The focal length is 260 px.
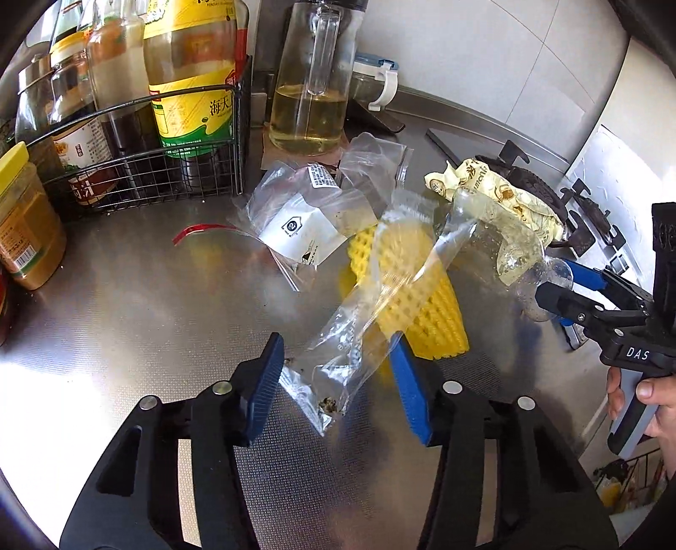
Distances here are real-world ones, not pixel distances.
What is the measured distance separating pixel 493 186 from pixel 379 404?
0.214m

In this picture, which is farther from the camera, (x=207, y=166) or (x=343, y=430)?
(x=207, y=166)

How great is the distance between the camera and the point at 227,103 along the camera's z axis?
0.469ft

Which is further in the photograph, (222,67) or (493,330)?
(493,330)

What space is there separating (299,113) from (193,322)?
0.201 m

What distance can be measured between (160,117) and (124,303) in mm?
131

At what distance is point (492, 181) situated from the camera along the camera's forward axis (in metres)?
0.208

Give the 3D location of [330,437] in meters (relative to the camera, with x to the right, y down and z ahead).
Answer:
(-0.004, 0.084, 0.114)

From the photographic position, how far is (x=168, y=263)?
0.150m

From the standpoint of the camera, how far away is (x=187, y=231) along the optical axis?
169 mm

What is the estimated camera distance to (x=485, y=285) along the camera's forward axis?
198mm

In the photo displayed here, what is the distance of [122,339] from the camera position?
113 mm

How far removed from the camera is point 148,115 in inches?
5.04

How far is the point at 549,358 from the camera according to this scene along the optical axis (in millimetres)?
166

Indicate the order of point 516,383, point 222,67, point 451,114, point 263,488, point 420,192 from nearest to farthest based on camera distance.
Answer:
point 263,488 → point 222,67 → point 516,383 → point 420,192 → point 451,114

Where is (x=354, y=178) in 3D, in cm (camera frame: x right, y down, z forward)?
(1.4, -7.9, 21.0)

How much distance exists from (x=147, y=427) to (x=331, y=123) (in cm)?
27.2
